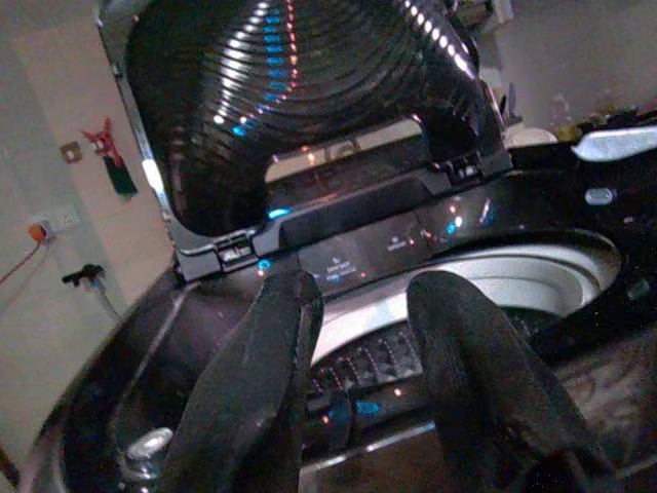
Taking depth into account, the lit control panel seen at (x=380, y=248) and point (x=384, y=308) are 102mm apart.
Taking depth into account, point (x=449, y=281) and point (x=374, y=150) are 529mm apart.
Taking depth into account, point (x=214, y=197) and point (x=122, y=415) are 313mm apart.
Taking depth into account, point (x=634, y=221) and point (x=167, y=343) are 451mm apart.
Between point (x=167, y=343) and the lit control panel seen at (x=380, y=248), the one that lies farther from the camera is the lit control panel seen at (x=380, y=248).
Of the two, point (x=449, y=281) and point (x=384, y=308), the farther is point (x=384, y=308).
